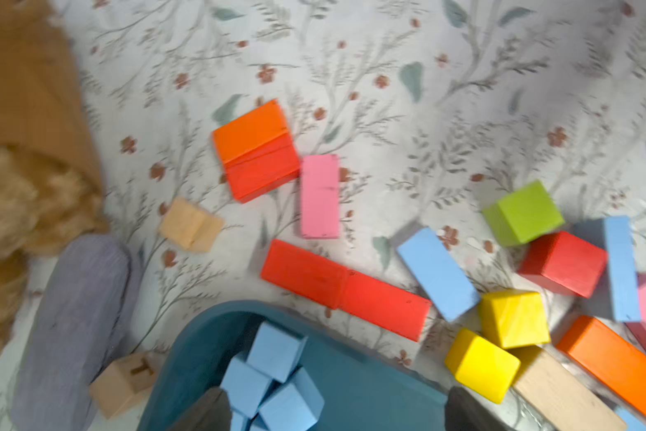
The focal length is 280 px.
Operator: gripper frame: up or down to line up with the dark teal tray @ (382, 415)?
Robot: down
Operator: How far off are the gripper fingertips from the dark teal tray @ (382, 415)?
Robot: 12.5cm
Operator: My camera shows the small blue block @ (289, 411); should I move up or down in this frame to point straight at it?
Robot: down
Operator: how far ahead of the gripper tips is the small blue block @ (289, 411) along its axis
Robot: 5.3cm
